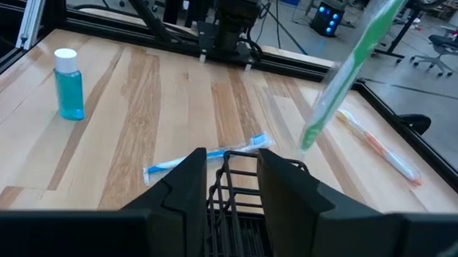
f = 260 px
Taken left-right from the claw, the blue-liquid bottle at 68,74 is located 0.172 m left.
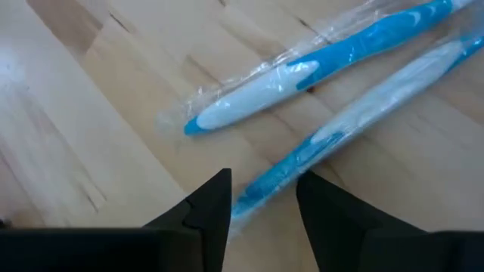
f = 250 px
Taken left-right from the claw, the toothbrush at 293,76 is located 0.011 m right.
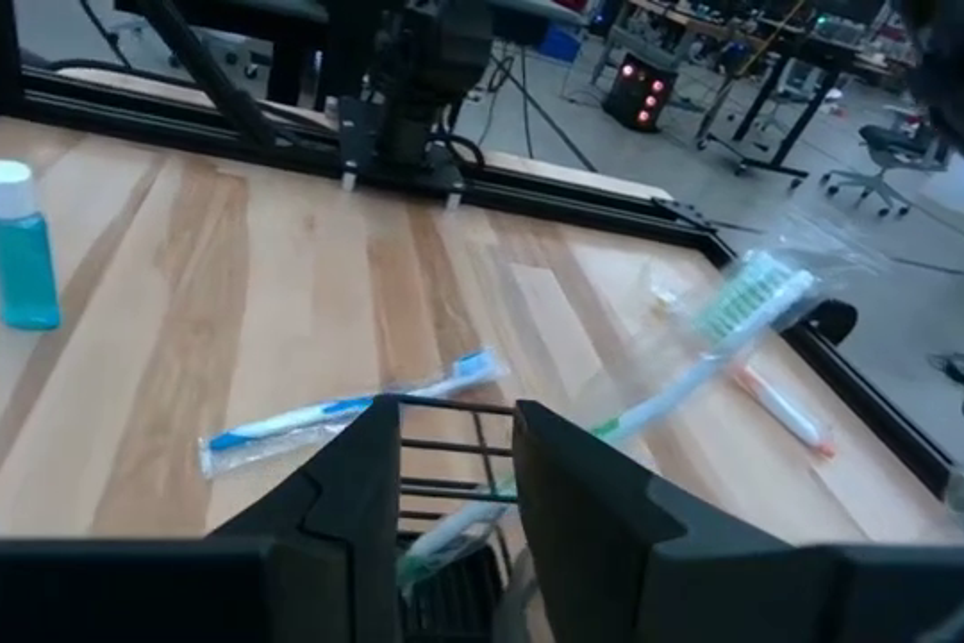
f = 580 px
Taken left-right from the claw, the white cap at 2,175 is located 0.198 m left.
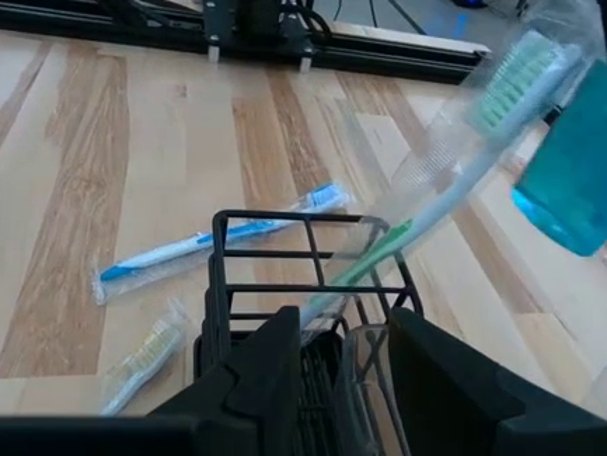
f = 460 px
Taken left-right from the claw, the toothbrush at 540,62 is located 0.050 m right.
